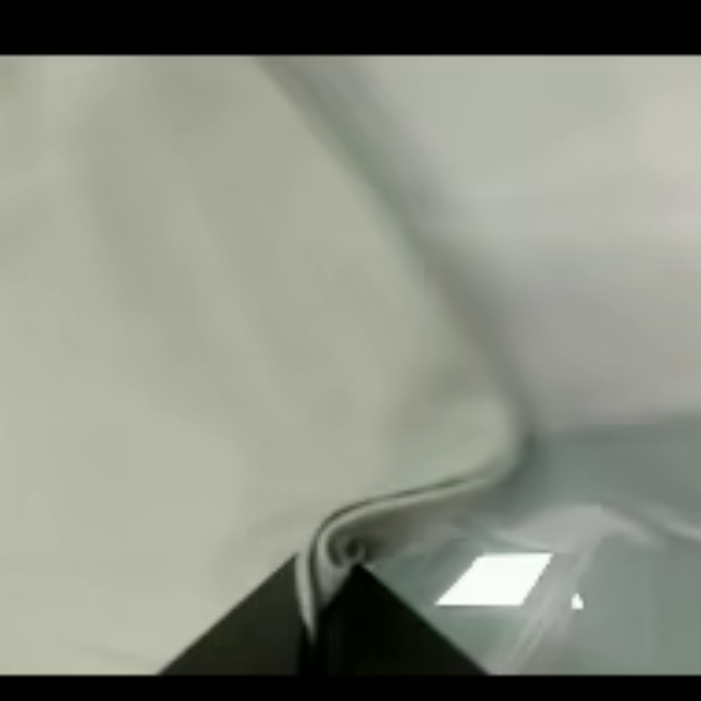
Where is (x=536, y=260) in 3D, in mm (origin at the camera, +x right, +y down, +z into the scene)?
(31, -15, 144)

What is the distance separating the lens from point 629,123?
0.13 metres

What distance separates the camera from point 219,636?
14.1 centimetres

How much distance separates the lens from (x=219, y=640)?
0.14 metres

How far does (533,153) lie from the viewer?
0.447 ft

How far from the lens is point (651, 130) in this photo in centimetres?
12.5

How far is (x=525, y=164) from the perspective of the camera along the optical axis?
0.452ft

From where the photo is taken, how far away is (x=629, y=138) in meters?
0.13

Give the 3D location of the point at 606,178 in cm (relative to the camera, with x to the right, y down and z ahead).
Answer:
(3.9, -2.6, 13.2)

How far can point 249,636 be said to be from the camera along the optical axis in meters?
0.14

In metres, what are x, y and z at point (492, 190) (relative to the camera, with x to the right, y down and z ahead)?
(0.023, -0.026, 0.143)

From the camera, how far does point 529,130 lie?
135 mm
